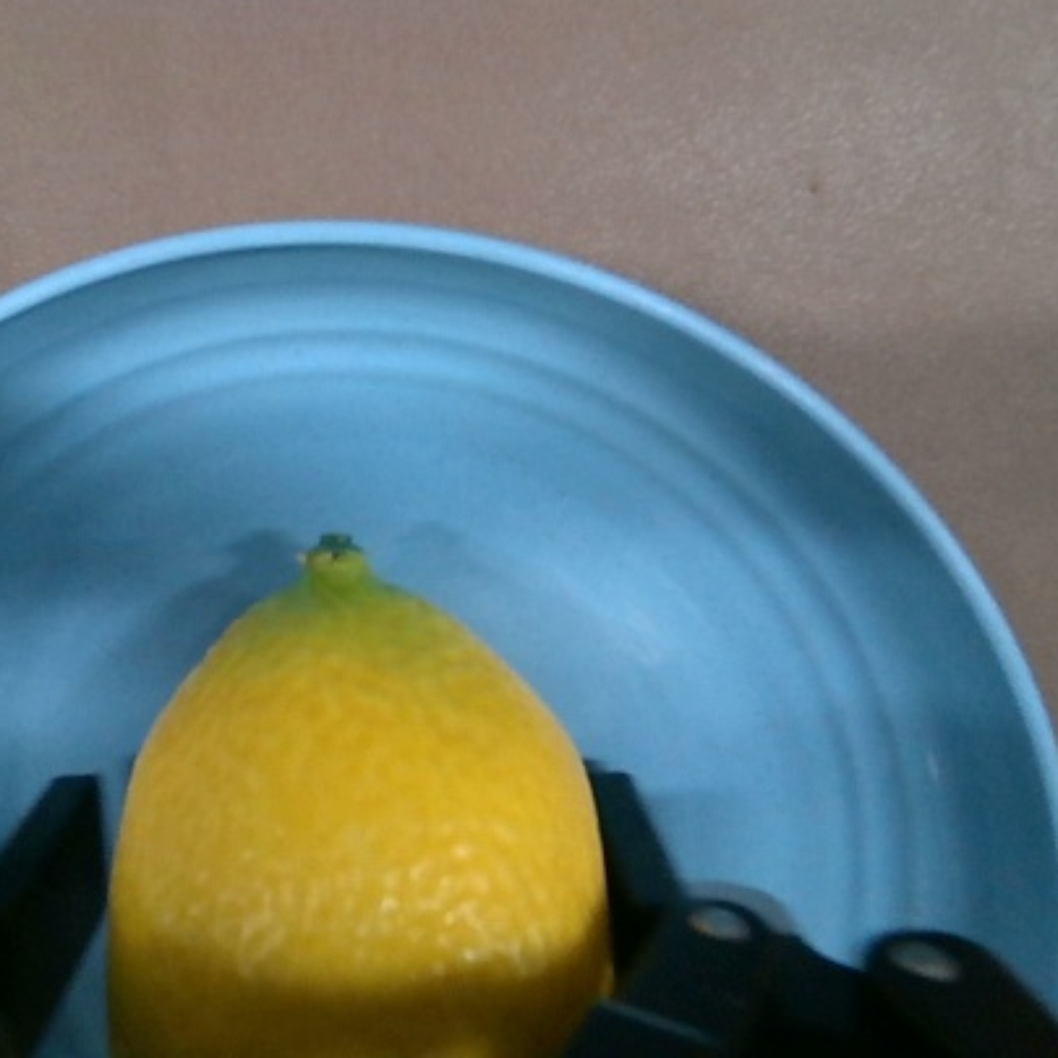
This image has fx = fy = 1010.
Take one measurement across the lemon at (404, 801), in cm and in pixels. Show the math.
Actual span ≈ 5.1 cm
Edges: (126, 801), (591, 801)
Apparent span = 591 - 126 = 465 px
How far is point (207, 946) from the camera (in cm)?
9.6
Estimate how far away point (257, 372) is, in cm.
13.8
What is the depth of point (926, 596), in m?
0.13
